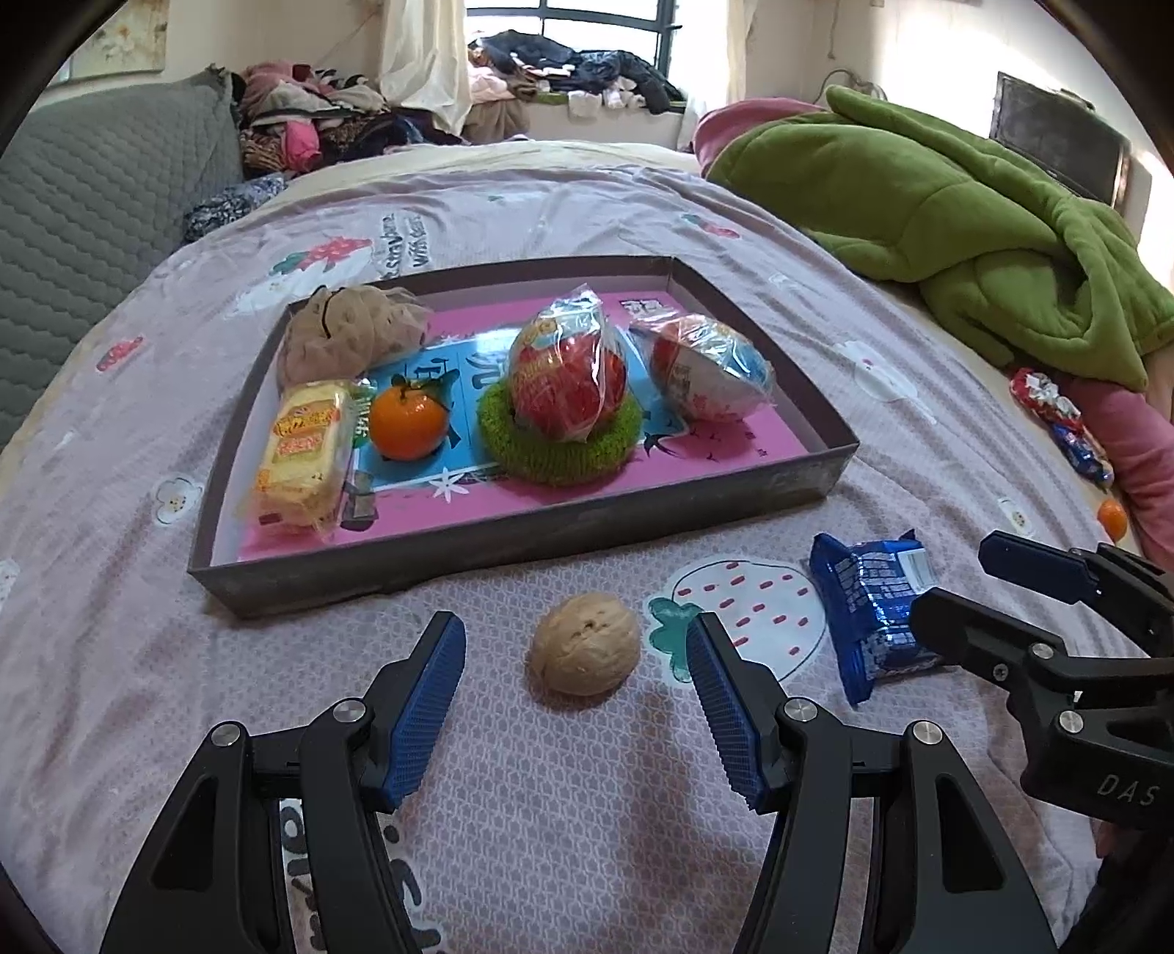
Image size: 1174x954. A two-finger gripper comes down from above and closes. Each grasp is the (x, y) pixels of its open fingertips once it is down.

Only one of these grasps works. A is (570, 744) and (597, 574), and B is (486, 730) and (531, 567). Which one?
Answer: A

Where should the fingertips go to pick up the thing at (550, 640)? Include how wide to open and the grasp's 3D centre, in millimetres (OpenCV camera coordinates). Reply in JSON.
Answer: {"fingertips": [[503, 652], [672, 649]], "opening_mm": 55, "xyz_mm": [3, 48, 141]}

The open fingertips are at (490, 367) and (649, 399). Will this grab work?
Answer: Yes

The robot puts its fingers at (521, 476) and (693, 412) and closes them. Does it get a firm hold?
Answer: No

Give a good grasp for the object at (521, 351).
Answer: [[478, 387], [648, 393]]

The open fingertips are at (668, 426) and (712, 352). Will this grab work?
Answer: Yes

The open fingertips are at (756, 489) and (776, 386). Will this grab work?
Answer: No

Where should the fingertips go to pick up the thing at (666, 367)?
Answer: [[626, 345], [771, 425]]

